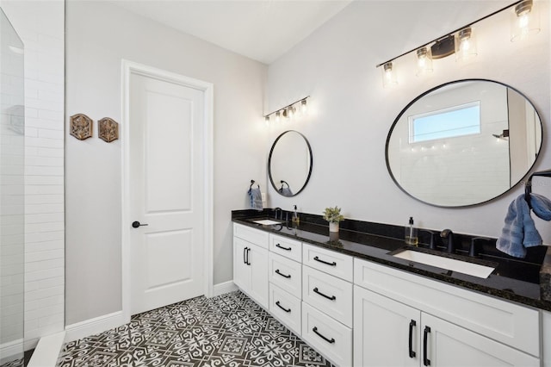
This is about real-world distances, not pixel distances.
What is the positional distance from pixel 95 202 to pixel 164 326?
129 cm

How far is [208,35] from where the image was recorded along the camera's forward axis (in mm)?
2600

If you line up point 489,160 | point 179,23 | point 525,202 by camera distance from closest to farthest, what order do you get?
point 525,202 < point 489,160 < point 179,23

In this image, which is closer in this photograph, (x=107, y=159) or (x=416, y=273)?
(x=416, y=273)

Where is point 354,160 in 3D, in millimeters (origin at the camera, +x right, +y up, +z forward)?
(709, 205, 2107)

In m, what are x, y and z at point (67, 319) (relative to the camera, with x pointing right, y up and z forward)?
(-1.74, -1.13, 1.96)

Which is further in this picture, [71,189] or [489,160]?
[71,189]

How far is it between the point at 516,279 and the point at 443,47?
54.8 inches

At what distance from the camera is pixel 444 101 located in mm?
1551

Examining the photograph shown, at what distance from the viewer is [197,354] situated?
1.79 meters

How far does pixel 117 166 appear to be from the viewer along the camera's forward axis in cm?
217

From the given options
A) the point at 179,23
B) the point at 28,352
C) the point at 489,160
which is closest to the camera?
the point at 489,160

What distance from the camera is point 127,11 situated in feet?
7.35

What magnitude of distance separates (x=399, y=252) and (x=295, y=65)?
2.28 meters

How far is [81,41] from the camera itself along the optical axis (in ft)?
6.61

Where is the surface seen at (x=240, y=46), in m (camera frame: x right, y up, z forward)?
(-0.42, 1.63, 2.79)

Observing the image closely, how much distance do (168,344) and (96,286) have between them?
0.83 m

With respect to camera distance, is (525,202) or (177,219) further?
(177,219)

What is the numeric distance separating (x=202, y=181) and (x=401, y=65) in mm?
2226

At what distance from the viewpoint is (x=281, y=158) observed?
9.55 ft

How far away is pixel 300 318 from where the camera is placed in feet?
6.04

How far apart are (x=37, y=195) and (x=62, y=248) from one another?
466 millimetres

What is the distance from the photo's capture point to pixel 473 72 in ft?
4.75
